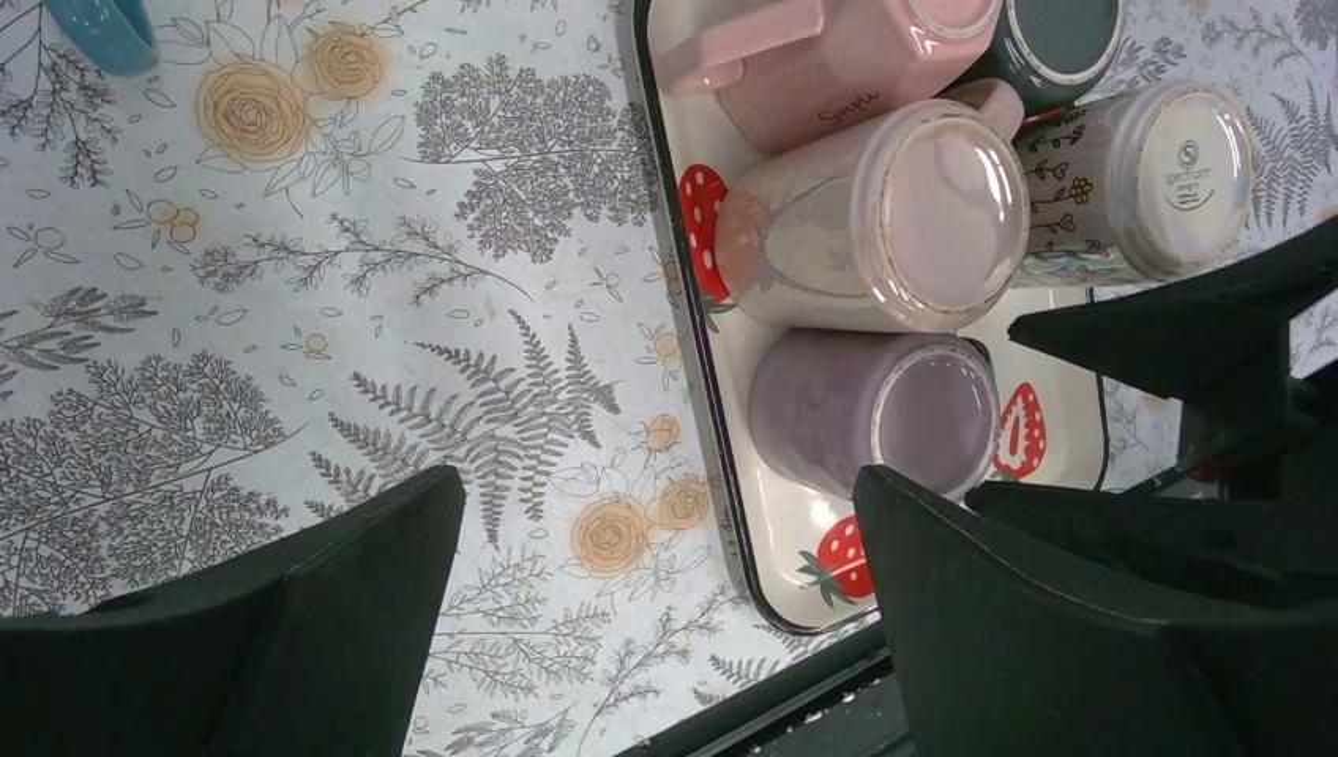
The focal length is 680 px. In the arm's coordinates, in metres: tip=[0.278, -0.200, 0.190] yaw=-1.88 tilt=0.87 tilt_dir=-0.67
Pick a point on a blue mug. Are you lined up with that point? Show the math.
Blue mug: pixel (104, 35)
Where the gripper would land if it went straight down: (522, 398)
Offset right in the image ≈ -0.126 m
Offset up in the image ≈ 0.112 m
Image right, in the arm's axes = (cos(yaw), sin(yaw)) = (cos(-1.88), sin(-1.88)) = (-0.304, -0.953)
Image up, in the arm's axes = (-sin(yaw), cos(yaw)) = (0.953, -0.304)
Move = offset right × image right + offset up × image up = -0.126 × (-0.304, -0.953) + 0.112 × (0.953, -0.304) = (0.145, 0.086) m
New position = tip + move = (0.278, -0.200) + (0.145, 0.086) = (0.423, -0.114) m
Length of the move = √(0.145² + 0.086²) = 0.169 m
Lined up (within 0.02 m)? 0.169 ≥ 0.02, so no
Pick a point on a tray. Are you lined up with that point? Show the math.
Tray: pixel (1051, 425)
Where the gripper would land if it went straight down: (522, 398)
Offset right in the image ≈ 0.334 m
Offset up in the image ≈ -0.029 m
Image right, in the arm's axes = (cos(yaw), sin(yaw)) = (cos(-1.88), sin(-1.88)) = (-0.304, -0.953)
Image up, in the arm's axes = (-sin(yaw), cos(yaw)) = (0.953, -0.304)
Move = offset right × image right + offset up × image up = 0.334 × (-0.304, -0.953) + (-0.029) × (0.953, -0.304) = (-0.129, -0.309) m
New position = tip + move = (0.278, -0.200) + (-0.129, -0.309) = (0.149, -0.509) m
Length of the move = √((-0.129)² + (-0.309)²) = 0.335 m
Lined up (within 0.02 m)? 0.335 ≥ 0.02, so no
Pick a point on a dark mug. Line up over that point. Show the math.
Dark mug: pixel (1056, 35)
Where the gripper would land if it went straight down: (522, 398)
Offset right in the image ≈ 0.215 m
Offset up in the image ≈ 0.160 m
Image right, in the arm's axes = (cos(yaw), sin(yaw)) = (cos(-1.88), sin(-1.88)) = (-0.304, -0.953)
Image up, in the arm's axes = (-sin(yaw), cos(yaw)) = (0.953, -0.304)
Move = offset right × image right + offset up × image up = 0.215 × (-0.304, -0.953) + 0.160 × (0.953, -0.304) = (0.087, -0.254) m
New position = tip + move = (0.278, -0.200) + (0.087, -0.254) = (0.365, -0.454) m
Length of the move = √(0.087² + (-0.254)²) = 0.268 m
Already lined up (within 0.02 m)? 0.268 ≥ 0.02, so no
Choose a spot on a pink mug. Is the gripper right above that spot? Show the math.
Pink mug: pixel (814, 63)
Where the gripper would land if it went straight down: (522, 398)
Offset right in the image ≈ 0.102 m
Offset up in the image ≈ 0.135 m
Image right, in the arm's axes = (cos(yaw), sin(yaw)) = (cos(-1.88), sin(-1.88)) = (-0.304, -0.953)
Image up, in the arm's axes = (-sin(yaw), cos(yaw)) = (0.953, -0.304)
Move = offset right × image right + offset up × image up = 0.102 × (-0.304, -0.953) + 0.135 × (0.953, -0.304) = (0.098, -0.138) m
New position = tip + move = (0.278, -0.200) + (0.098, -0.138) = (0.376, -0.338) m
Length of the move = √(0.098² + (-0.138)²) = 0.169 m
Lined up (within 0.02 m)? 0.169 ≥ 0.02, so no
